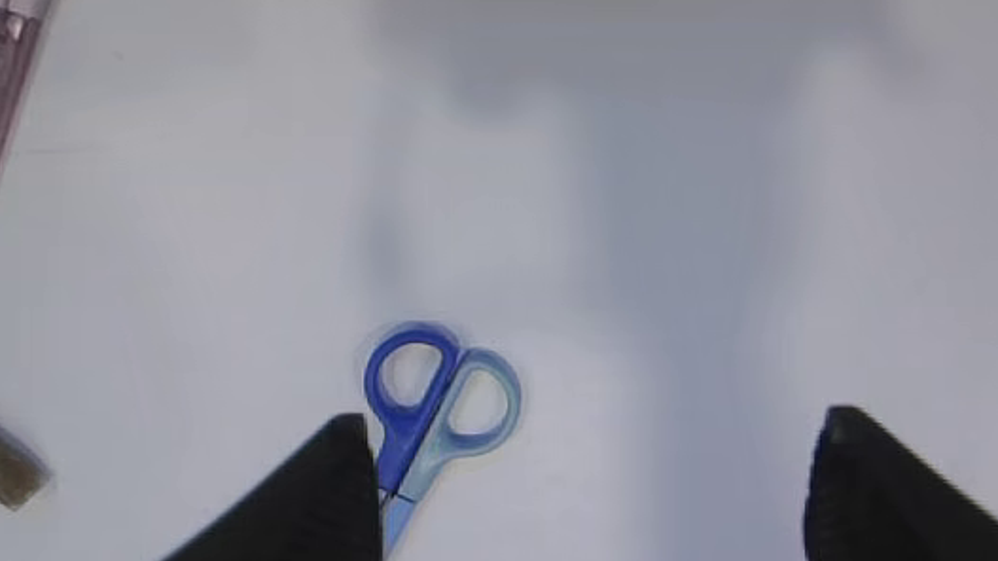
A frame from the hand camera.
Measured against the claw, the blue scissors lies left.
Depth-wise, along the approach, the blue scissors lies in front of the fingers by 16 cm.
